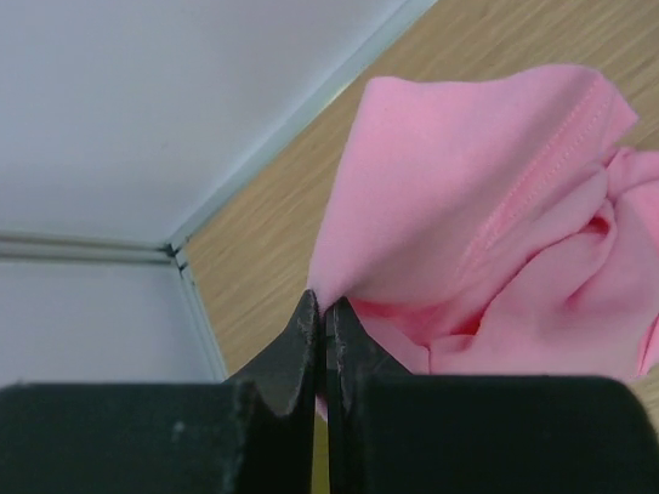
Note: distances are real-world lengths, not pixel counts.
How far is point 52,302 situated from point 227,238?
23.2cm

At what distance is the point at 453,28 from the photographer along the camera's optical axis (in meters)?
0.480

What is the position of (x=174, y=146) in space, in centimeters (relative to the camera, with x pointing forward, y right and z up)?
(58.3, -19.0, 12.3)

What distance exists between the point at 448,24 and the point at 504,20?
0.058 m

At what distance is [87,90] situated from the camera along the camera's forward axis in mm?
462

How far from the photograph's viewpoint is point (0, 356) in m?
0.529

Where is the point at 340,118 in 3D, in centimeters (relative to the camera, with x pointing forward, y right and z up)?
(55.9, 1.3, 15.1)

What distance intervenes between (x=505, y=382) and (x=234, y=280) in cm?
62.8

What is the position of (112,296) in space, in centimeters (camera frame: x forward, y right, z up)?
(67.2, -30.5, -7.0)

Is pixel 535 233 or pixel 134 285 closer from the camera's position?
pixel 535 233

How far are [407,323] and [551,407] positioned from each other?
14.6 centimetres

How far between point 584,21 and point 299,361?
1.472ft

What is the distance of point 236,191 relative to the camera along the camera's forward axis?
2.155ft

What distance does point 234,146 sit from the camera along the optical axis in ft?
2.080

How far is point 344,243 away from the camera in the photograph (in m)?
0.134

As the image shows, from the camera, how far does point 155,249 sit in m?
0.754

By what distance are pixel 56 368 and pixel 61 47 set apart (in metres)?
0.364

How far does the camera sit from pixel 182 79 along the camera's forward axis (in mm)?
500

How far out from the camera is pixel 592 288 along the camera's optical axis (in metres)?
0.291

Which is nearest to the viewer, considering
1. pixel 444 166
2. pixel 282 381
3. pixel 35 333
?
pixel 282 381

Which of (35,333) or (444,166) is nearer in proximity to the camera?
(444,166)

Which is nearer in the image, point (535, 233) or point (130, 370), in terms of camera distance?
point (535, 233)

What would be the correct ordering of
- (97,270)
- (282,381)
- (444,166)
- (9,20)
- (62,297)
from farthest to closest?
(97,270), (62,297), (9,20), (444,166), (282,381)
